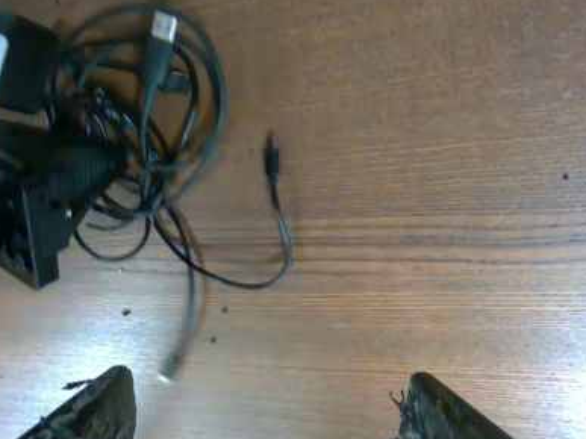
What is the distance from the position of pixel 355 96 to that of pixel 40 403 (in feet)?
1.228

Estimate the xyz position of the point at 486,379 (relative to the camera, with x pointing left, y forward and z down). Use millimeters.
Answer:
(-116, 299, 96)

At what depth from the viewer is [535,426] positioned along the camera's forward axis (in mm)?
298

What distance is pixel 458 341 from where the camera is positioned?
298 mm

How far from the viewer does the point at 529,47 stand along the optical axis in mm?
248

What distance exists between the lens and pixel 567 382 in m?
0.285

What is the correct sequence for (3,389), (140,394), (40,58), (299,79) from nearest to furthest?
(40,58)
(299,79)
(140,394)
(3,389)

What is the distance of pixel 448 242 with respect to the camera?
0.284 metres

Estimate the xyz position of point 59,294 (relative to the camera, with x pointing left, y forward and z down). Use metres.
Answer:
(0.185, 0.383, 0.059)

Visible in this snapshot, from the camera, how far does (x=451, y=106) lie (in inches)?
10.45

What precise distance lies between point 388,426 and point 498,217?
0.511 ft

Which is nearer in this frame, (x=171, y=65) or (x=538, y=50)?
(x=538, y=50)

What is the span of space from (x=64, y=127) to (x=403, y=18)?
0.713ft

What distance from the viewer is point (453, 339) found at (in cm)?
29.8

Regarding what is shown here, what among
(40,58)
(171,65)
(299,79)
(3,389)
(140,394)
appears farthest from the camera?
(3,389)

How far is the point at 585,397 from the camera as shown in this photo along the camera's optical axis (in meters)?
0.285

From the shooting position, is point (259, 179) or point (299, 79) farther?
point (259, 179)

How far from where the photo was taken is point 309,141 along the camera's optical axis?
29.3 cm

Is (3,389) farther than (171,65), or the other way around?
(3,389)

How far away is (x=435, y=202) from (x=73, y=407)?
0.240 m

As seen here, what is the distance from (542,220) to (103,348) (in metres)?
0.323

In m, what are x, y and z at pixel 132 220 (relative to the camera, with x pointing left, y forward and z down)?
(0.114, 0.343, 0.000)

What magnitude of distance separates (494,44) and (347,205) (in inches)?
4.54
